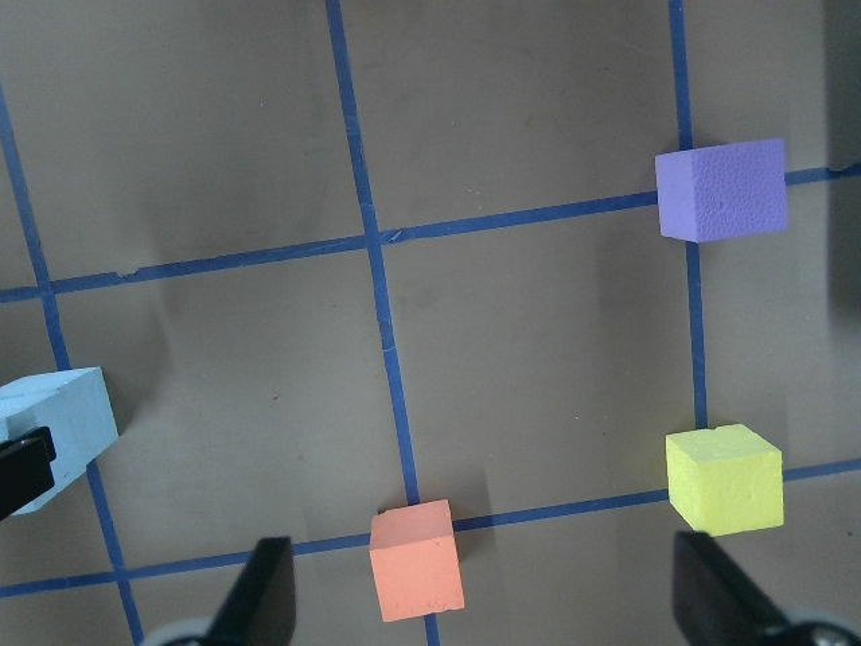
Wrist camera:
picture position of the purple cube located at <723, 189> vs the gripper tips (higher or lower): Higher
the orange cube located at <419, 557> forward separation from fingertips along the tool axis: 27 cm
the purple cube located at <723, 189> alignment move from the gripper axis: Right by 17 cm / up by 12 cm
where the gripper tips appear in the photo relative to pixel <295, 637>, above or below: Above
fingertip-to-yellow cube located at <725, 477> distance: 35 cm
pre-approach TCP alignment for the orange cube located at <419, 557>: Left by 2 cm / down by 14 cm
